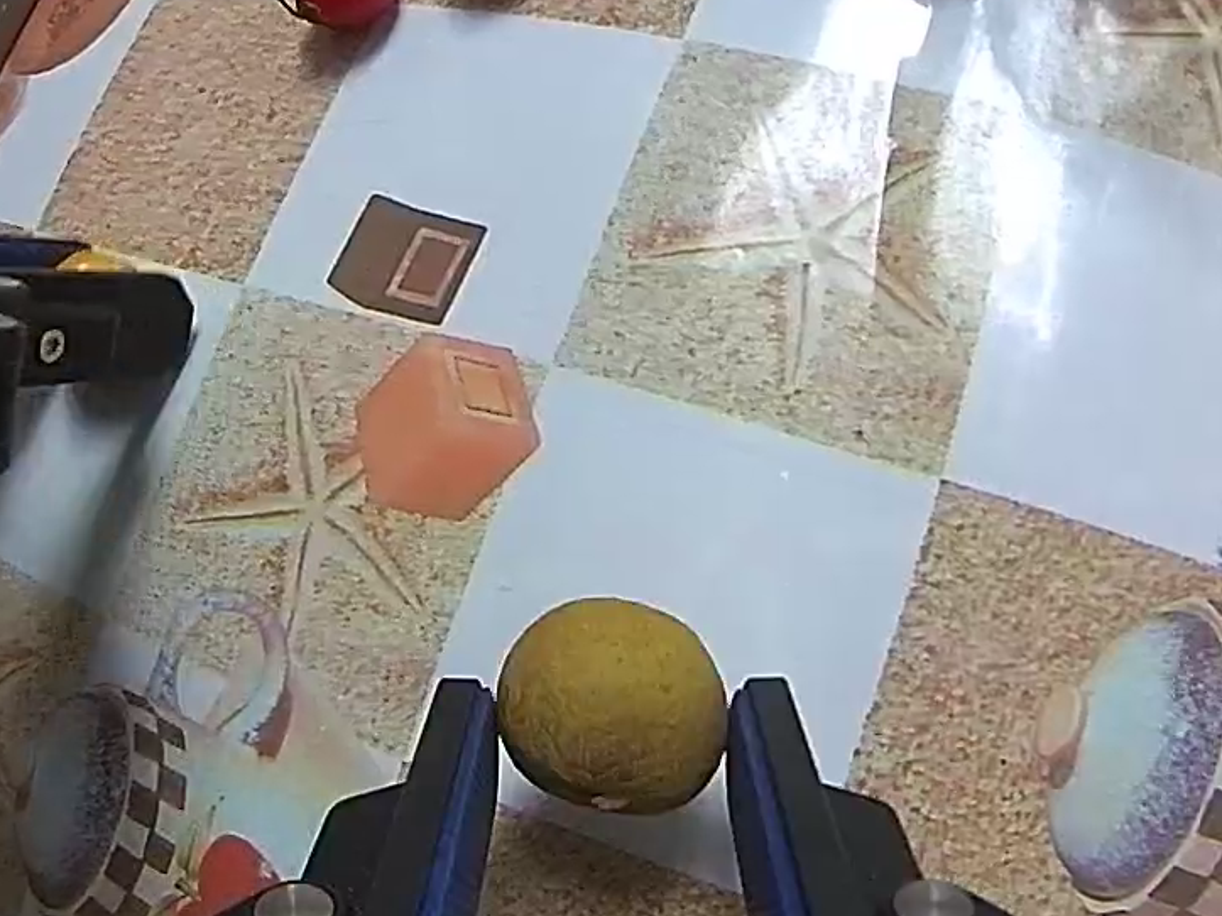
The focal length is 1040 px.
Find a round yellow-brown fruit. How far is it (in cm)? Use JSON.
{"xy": [609, 690], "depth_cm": 11.7}
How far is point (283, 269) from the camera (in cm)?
18.5
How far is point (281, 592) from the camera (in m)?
0.168
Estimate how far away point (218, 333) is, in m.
0.185
